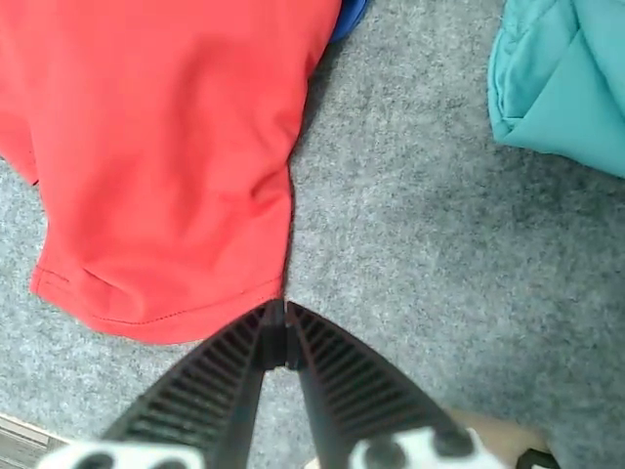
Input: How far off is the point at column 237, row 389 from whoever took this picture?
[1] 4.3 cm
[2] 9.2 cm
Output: [2] 9.2 cm
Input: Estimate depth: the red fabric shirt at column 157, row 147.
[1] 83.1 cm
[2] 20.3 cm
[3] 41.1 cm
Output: [2] 20.3 cm
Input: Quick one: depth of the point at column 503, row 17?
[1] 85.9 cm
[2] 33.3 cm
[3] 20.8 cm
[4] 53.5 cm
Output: [3] 20.8 cm
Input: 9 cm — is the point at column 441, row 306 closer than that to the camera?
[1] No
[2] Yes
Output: [1] No
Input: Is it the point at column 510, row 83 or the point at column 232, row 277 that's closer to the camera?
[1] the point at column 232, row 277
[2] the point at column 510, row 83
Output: [2] the point at column 510, row 83
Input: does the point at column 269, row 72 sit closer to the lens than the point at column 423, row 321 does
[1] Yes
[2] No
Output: [1] Yes
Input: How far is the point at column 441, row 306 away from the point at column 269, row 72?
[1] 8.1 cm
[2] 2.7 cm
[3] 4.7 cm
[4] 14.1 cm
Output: [4] 14.1 cm
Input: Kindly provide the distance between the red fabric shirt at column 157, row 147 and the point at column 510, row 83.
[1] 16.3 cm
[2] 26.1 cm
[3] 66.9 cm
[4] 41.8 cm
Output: [1] 16.3 cm
